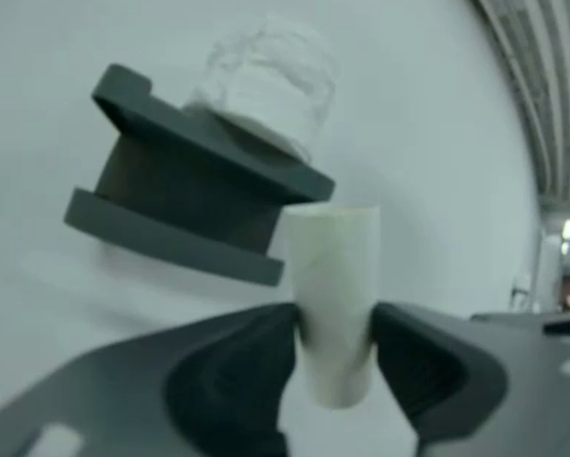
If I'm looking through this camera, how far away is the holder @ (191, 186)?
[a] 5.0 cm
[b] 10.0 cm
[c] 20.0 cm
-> [c]
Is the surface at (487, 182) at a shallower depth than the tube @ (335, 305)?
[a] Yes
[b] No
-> [b]
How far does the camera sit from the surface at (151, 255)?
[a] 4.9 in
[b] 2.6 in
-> [a]
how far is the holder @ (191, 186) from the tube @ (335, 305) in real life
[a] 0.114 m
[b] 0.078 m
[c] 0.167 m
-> [c]
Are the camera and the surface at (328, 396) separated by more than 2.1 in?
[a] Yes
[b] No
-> [a]
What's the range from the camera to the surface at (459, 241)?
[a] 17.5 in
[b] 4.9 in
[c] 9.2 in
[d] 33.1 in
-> [a]
